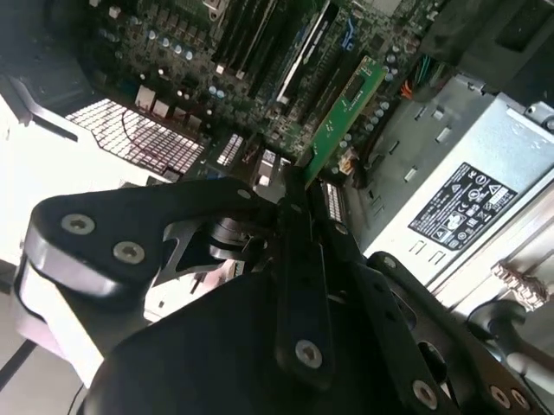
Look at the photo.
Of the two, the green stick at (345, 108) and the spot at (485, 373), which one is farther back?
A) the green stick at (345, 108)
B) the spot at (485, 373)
A) the green stick at (345, 108)
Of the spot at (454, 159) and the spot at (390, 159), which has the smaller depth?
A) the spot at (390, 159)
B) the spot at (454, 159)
B) the spot at (454, 159)
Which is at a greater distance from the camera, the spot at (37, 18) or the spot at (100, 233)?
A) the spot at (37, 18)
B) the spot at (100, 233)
A) the spot at (37, 18)
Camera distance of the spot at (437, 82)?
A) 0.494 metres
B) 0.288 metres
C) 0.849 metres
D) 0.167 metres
B) 0.288 metres
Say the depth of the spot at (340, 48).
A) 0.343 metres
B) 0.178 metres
A) 0.343 metres
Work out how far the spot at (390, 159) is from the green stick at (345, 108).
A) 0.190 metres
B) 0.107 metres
A) 0.190 metres
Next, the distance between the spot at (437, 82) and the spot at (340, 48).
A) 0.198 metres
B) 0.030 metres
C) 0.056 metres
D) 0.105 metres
D) 0.105 metres
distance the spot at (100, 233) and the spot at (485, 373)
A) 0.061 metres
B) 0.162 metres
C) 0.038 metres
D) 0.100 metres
D) 0.100 metres
